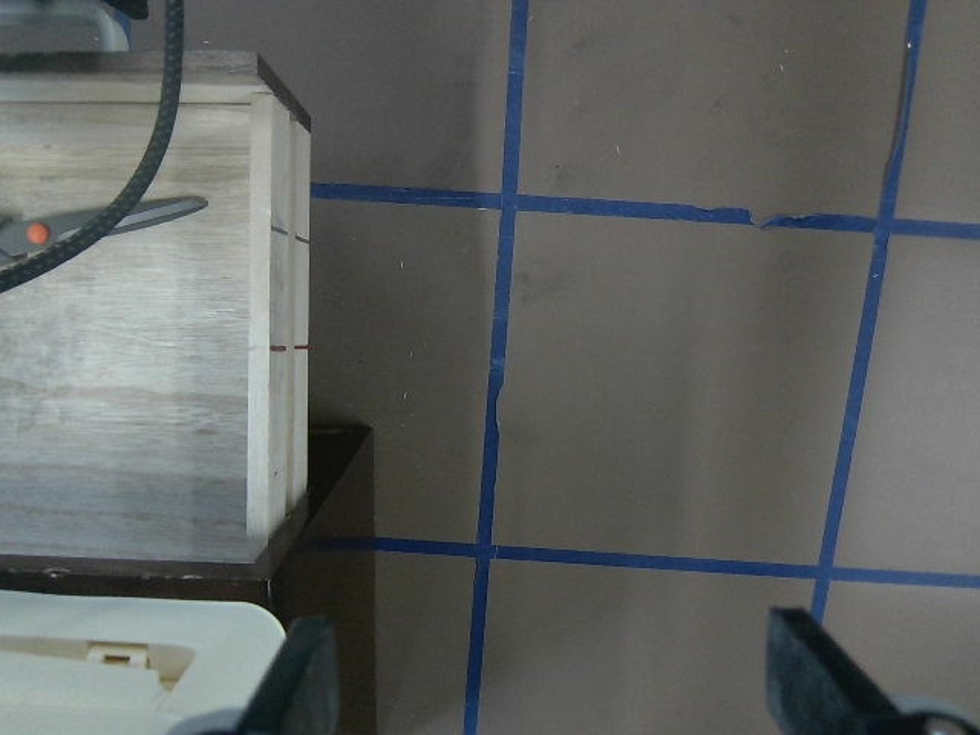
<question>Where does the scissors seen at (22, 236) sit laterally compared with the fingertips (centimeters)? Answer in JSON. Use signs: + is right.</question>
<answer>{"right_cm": -24.6}</answer>
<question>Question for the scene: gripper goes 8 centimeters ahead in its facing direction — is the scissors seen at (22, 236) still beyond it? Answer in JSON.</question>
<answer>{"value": true}</answer>
